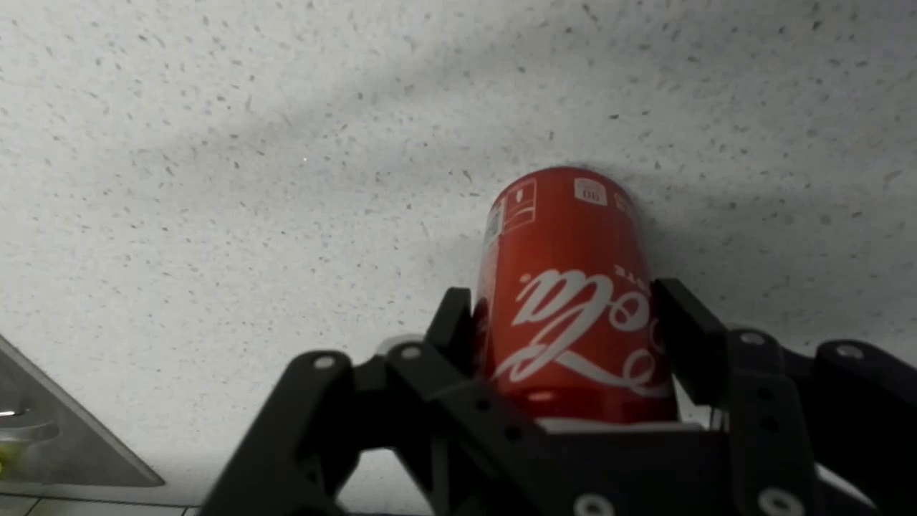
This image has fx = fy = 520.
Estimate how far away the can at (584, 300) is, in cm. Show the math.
Actual span: about 5.1 cm
Endpoints: (478, 323), (650, 286)
Span in the image = sqrt((650 - 478)^2 + (323 - 286)^2) = 176 px
Distance = focal length * actual span / span in the image = 520 * 5.1 / 176 = 15.1 cm
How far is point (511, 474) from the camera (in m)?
0.08
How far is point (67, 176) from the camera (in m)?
0.24
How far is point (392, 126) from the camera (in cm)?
19.3
